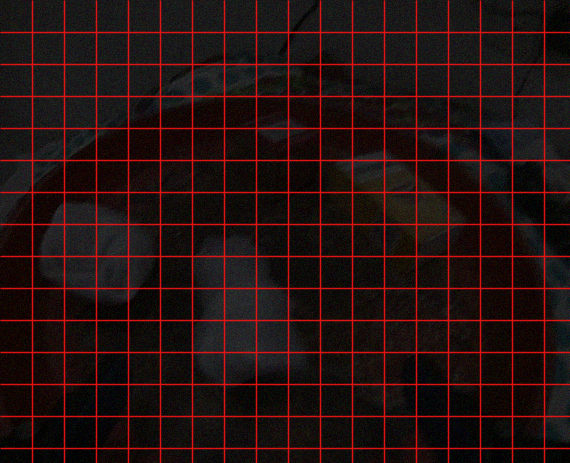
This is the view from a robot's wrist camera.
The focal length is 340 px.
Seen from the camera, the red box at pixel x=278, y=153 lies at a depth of two hundred eight millimetres.
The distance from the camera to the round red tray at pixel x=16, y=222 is one hundred fifty-three millimetres.
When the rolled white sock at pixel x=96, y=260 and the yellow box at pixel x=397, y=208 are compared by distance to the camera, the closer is the rolled white sock.
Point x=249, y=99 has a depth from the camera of two hundred eighty-four millimetres.
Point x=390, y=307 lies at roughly one hundred eighty-four millimetres from the camera.
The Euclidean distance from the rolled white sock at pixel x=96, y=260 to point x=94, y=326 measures forty-two millimetres.
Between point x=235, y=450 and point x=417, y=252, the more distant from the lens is point x=417, y=252.
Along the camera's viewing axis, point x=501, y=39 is three hundred seventy millimetres out.
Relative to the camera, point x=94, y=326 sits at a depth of one hundred fifty-five millimetres.
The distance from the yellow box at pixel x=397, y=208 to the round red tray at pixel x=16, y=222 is two hundred thirty-two millimetres.
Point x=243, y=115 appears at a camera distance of two hundred eighty-nine millimetres.
